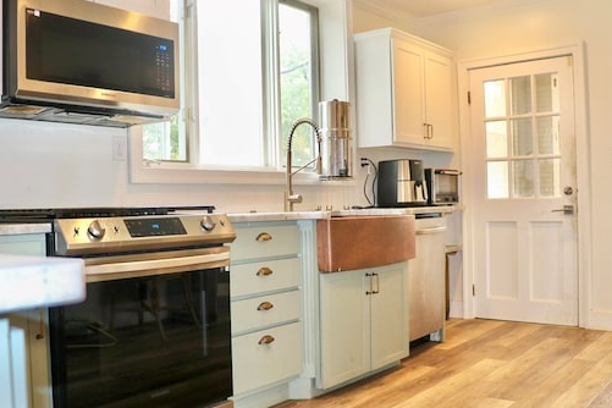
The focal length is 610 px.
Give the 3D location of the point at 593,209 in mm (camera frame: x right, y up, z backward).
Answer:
(1992, -39, -4249)

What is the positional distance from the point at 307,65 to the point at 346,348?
6.90ft

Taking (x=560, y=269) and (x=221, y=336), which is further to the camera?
(x=560, y=269)

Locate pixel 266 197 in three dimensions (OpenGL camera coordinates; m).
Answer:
(-0.23, 0.04, -3.52)

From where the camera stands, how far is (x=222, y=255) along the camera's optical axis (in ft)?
7.68

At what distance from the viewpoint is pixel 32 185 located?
2420 millimetres

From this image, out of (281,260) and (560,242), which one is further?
(560,242)

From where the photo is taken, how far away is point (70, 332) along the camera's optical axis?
1896mm

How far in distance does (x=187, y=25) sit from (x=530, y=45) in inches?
104

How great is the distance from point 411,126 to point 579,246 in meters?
1.45

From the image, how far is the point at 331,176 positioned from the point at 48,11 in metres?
1.88

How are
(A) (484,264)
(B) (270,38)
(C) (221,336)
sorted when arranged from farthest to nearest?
(A) (484,264)
(B) (270,38)
(C) (221,336)

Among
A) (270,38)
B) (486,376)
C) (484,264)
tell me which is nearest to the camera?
(486,376)

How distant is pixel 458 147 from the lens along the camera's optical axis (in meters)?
4.85

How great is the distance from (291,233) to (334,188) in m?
1.33

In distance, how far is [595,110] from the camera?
13.9 ft

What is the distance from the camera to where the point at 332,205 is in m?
4.03

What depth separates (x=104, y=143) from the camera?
266 centimetres

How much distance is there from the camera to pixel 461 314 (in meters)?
4.76

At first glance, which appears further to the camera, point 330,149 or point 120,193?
point 330,149

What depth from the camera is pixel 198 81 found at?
10.8 ft

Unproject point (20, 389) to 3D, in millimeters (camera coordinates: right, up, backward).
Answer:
(-289, -187, -609)

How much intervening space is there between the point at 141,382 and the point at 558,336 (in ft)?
9.76
